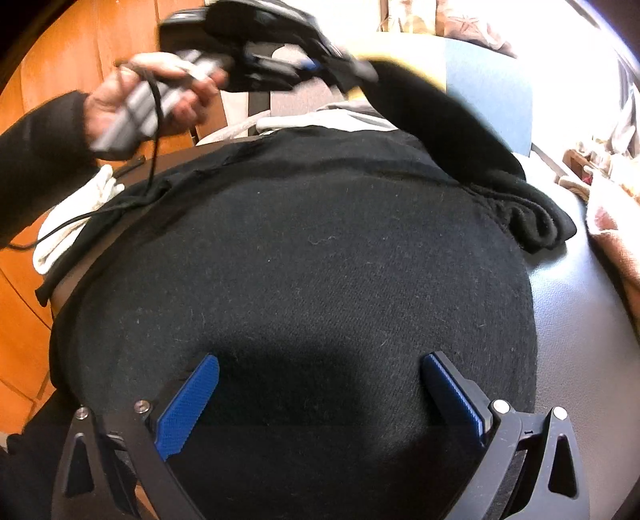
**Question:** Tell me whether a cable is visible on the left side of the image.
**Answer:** Yes, a thin black one.

**Question:** Which one's further back, the spot at pixel 344,356 or the spot near 303,280? Reply in plain English.
**Answer:** Ranking the spot at pixel 344,356 and the spot near 303,280 by depth, the farther comes out as the spot near 303,280.

**Question:** The spot at pixel 263,250 is how far from the camera? Reply in plain English.
**Answer:** Along the camera's viewing axis, the spot at pixel 263,250 is 0.163 m out.

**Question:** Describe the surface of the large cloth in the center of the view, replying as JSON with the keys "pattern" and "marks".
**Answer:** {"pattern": "plain", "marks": "small light specks of lint"}

**Question:** How far is the spot at pixel 465,321 beyond the spot at pixel 429,403 as seen from the camera? Reply in plain English.
**Answer:** The range offset of the spot at pixel 465,321 beyond the spot at pixel 429,403 is 0.024 m.

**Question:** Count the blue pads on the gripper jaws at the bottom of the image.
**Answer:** There are two blue pads.

**Question:** Can you see whether the spot at pixel 294,411 or the spot at pixel 447,224 is farther from the camera? Reply in plain English.
**Answer:** Of the spot at pixel 294,411 and the spot at pixel 447,224, the one with the larger depth is the spot at pixel 447,224.

